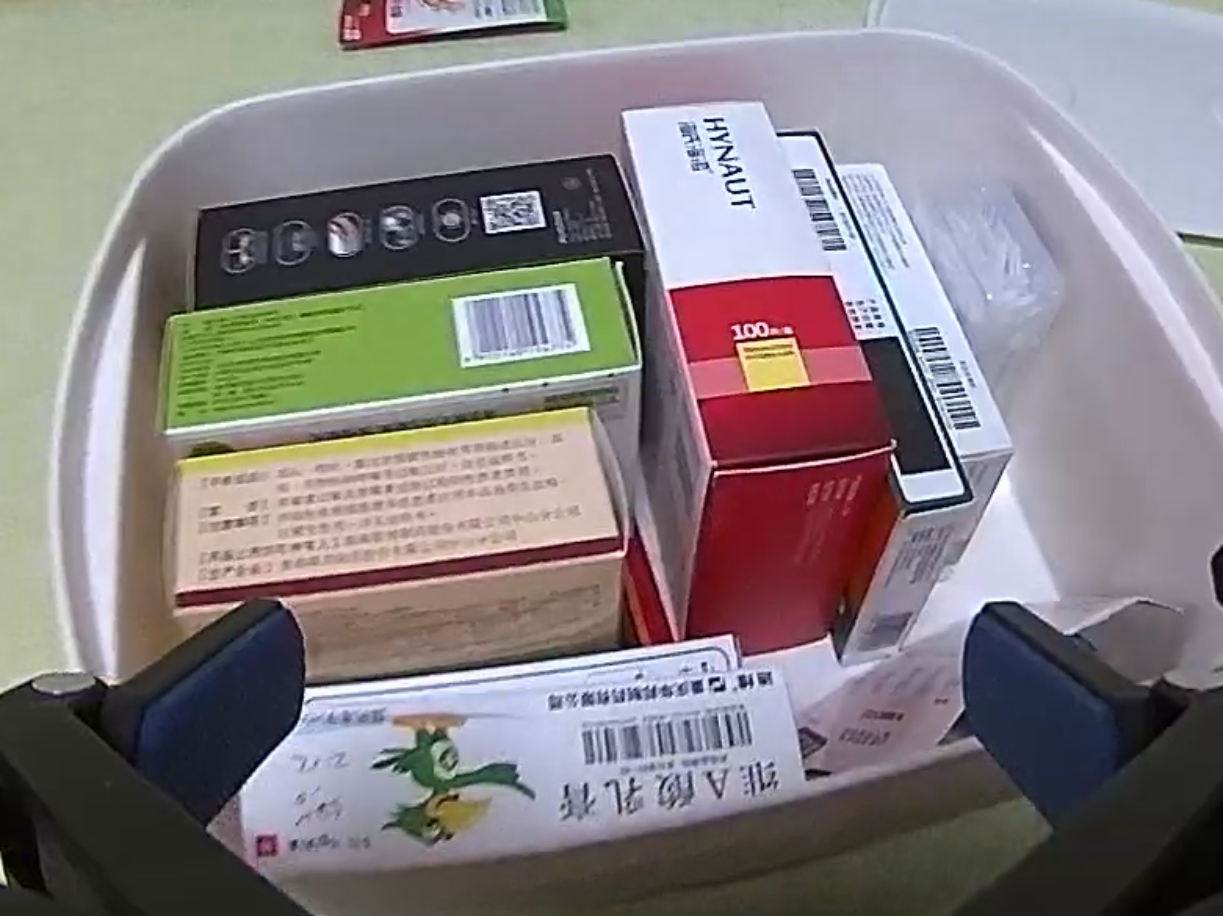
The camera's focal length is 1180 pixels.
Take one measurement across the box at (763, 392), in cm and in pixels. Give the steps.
Real size ≈ 15.8 cm
Endpoints: (746, 104), (778, 646)
Size in pixels = √((778 − 746)² + (646 − 104)²) = 543 px
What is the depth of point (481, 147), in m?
0.344
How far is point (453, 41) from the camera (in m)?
0.569
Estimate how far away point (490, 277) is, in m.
0.303
